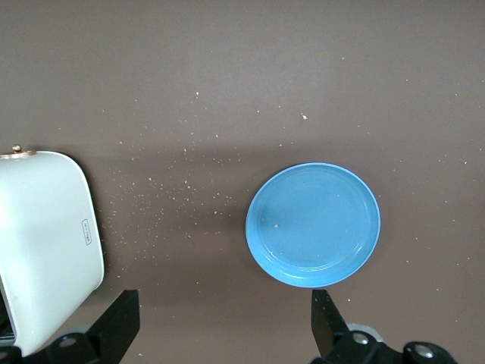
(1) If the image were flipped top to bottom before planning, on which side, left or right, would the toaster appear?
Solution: left
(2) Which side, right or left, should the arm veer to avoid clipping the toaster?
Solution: right
